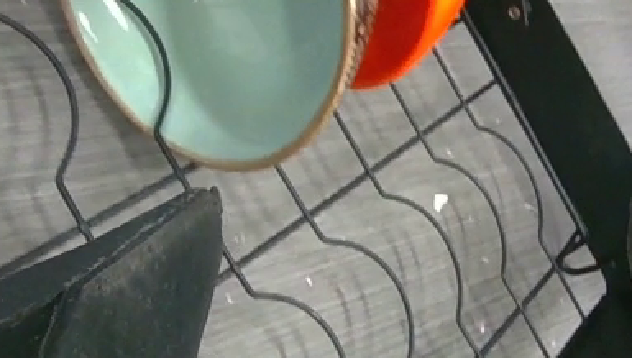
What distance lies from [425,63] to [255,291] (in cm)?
14.0

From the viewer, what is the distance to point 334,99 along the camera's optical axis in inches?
7.73

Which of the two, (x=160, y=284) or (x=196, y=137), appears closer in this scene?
(x=160, y=284)

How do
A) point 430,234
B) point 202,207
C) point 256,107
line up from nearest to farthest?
point 202,207
point 256,107
point 430,234

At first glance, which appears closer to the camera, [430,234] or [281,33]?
[281,33]

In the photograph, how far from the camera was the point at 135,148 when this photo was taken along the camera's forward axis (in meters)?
0.264

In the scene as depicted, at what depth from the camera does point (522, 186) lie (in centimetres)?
35.4

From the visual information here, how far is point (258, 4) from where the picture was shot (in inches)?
9.59

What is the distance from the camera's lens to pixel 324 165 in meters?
0.303

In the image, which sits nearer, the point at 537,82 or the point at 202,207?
the point at 202,207

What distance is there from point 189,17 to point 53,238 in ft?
0.281

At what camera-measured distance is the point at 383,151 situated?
0.322 m

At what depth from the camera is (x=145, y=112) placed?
25.4cm

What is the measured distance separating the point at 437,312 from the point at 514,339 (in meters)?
0.045

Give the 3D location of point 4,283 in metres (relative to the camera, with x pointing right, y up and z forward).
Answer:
(-0.041, -0.014, 0.103)

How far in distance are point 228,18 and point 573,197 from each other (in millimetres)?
200

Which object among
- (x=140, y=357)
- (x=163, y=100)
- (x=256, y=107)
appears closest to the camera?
(x=140, y=357)

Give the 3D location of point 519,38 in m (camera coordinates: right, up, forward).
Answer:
(0.099, 0.068, 0.330)

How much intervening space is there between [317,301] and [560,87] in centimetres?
15.3

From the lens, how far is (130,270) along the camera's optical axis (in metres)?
0.113

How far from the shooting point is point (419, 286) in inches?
12.42

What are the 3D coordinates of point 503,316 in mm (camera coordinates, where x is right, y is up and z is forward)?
(89, -65, 333)
